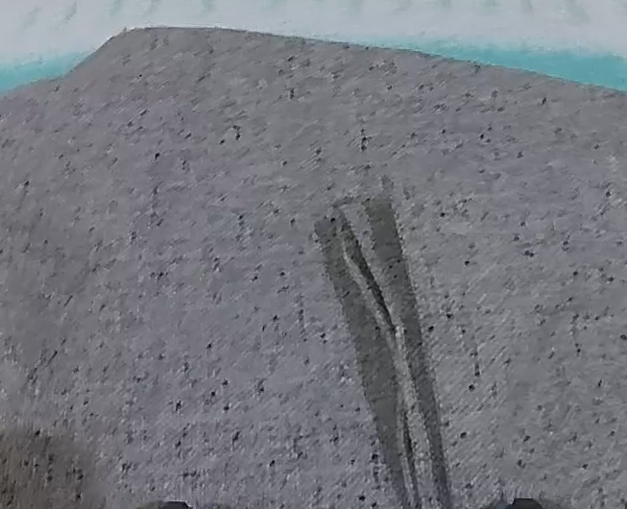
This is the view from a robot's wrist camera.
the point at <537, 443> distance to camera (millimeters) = 158
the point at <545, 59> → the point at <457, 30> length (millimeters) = 44
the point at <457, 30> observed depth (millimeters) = 331
